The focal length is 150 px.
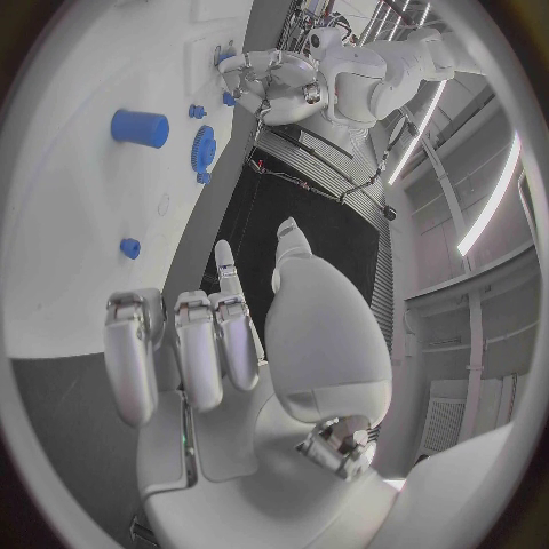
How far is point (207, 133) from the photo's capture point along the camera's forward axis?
0.178m

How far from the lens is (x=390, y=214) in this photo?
2.984 ft

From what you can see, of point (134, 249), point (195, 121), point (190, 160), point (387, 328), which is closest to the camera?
point (134, 249)

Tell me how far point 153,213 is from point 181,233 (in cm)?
9.4

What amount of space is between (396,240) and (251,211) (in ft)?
6.466

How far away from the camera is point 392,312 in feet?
4.599

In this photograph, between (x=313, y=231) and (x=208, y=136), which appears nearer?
(x=208, y=136)

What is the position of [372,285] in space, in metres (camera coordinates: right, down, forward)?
(0.923, 0.073, 1.205)

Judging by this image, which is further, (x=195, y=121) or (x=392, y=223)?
(x=392, y=223)

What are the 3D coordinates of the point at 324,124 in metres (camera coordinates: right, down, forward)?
(0.254, -0.563, 0.559)

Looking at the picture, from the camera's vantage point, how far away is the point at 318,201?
107.6cm

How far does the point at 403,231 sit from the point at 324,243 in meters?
1.796

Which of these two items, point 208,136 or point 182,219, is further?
point 182,219

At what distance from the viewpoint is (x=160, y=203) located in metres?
0.149

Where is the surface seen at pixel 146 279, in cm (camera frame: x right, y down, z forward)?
(-15.8, 0.5, 16.1)

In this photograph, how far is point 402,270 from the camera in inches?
62.55

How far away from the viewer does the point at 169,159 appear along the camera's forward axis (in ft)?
0.444

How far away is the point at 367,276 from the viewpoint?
1.189m

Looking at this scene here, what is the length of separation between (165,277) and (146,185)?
134mm

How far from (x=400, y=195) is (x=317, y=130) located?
271.3 cm

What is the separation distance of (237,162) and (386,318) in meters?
1.764

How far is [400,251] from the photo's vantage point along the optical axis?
1.653 metres

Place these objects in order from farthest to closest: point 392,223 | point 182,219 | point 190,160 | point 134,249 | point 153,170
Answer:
point 392,223 > point 182,219 > point 190,160 > point 153,170 > point 134,249
